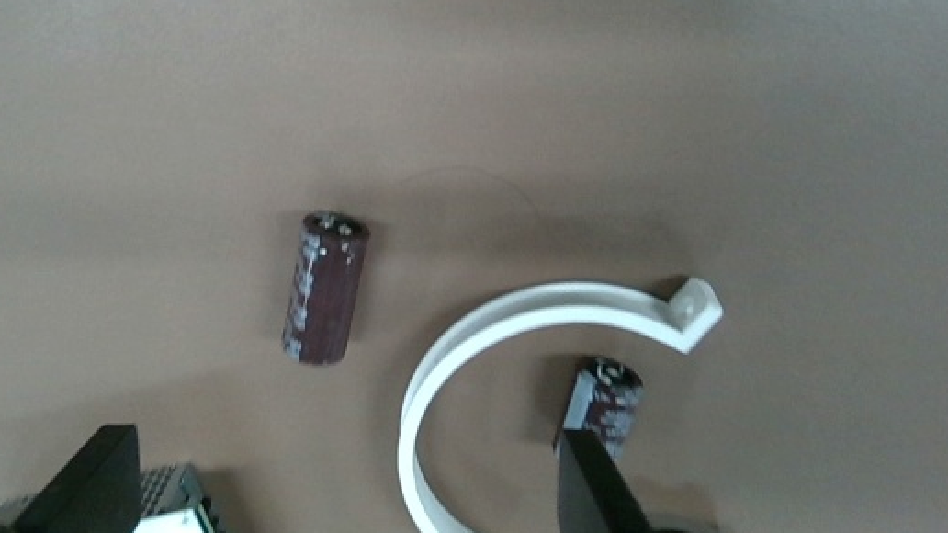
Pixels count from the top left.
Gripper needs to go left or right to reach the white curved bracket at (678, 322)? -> Right.
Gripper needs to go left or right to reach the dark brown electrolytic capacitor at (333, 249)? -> Left.
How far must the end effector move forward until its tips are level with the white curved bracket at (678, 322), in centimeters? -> 14.5 centimeters.
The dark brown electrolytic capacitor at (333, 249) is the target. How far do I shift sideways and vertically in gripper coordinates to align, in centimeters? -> 1.5 centimeters to the left; 2.9 centimeters up.
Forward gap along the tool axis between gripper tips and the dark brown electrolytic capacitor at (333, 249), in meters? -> 0.134 meters.
